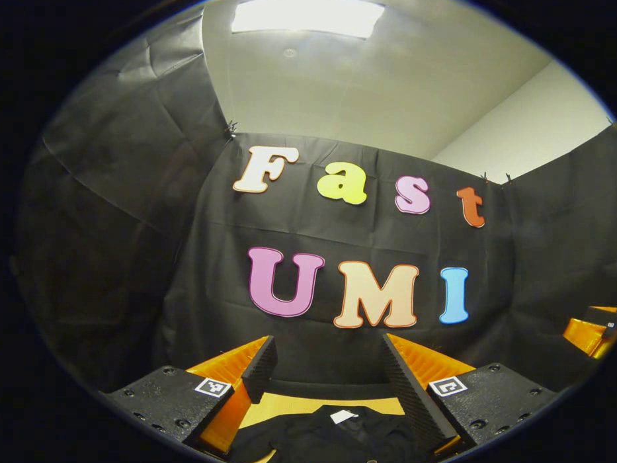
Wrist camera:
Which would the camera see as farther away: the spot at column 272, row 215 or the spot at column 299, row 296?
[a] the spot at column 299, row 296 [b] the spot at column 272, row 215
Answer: [b]
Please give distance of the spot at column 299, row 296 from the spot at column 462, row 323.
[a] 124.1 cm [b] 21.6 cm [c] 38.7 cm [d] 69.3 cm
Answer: [d]
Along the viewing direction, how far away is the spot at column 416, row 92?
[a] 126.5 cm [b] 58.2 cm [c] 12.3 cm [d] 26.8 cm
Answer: [a]
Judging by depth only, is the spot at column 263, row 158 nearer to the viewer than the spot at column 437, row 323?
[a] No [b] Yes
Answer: [a]
